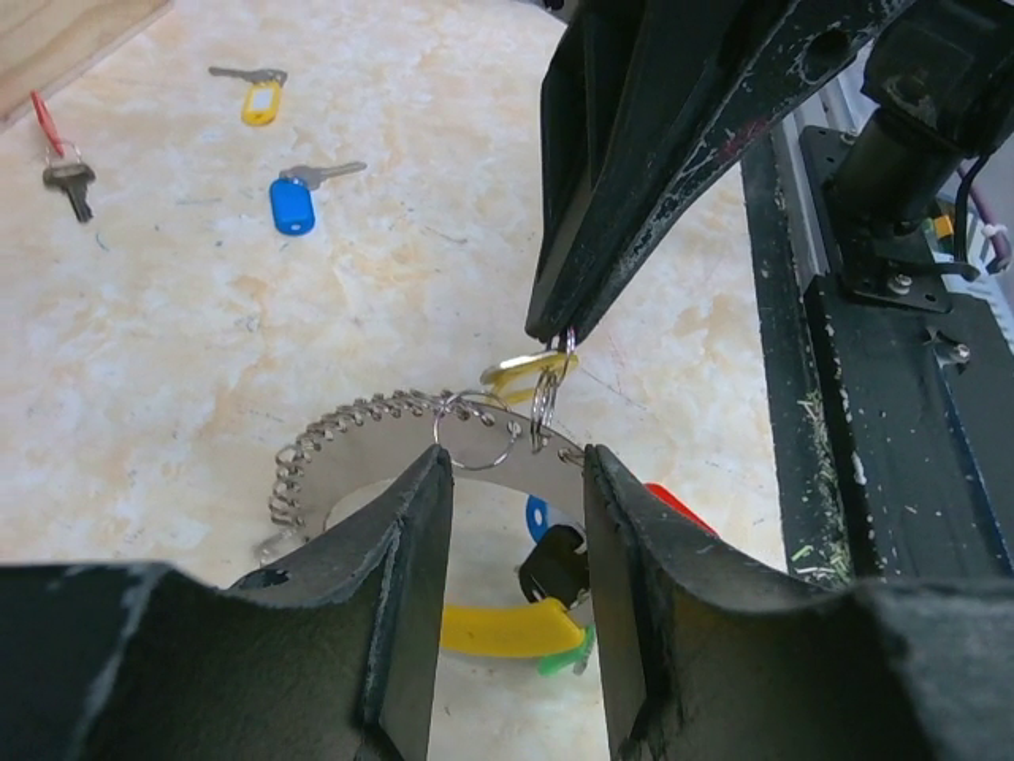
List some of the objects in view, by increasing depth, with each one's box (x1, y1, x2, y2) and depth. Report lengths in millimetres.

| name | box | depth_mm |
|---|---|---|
| yellow plastic handle | [440, 598, 585, 658] | 202 |
| silver key | [43, 160, 95, 224] | 343 |
| red key tag | [30, 90, 65, 157] | 351 |
| blue key tag | [269, 178, 315, 236] | 353 |
| silver key | [279, 162, 368, 190] | 378 |
| silver key | [208, 67, 288, 86] | 439 |

